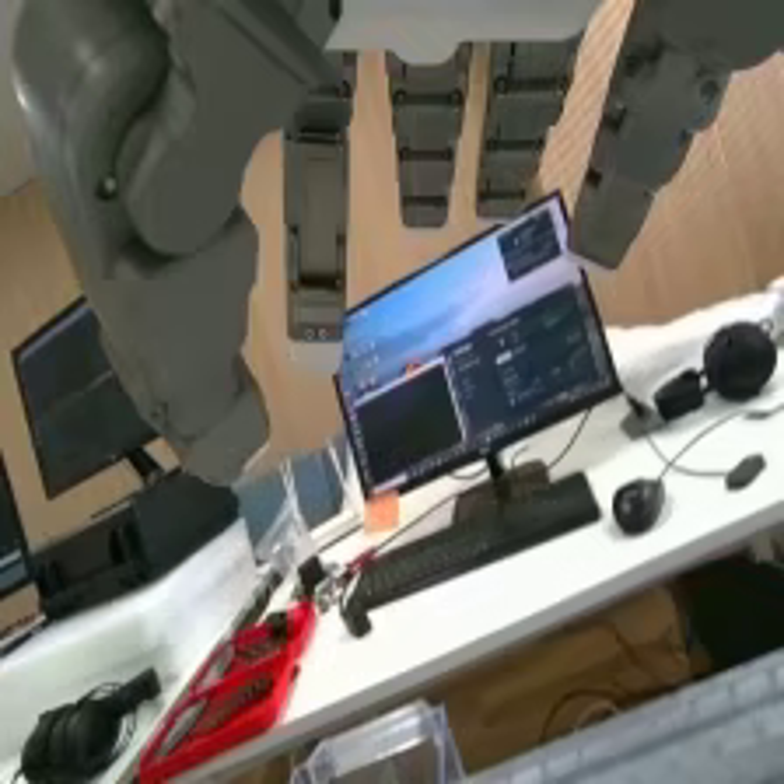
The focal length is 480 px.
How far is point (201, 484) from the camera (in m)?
1.176
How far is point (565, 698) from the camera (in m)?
1.532
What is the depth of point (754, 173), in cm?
235.2
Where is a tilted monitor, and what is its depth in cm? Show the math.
Position in the image: (470, 358)
Edge pixels: (344, 406), (589, 293)
Apparent size = √((589 - 344)² + (406 - 293)²) = 270 px
Actual size ≈ 52.7 cm
Depth = focal length · actual size / apparent size = 480 · 52.7 / 270 = 93.7 cm
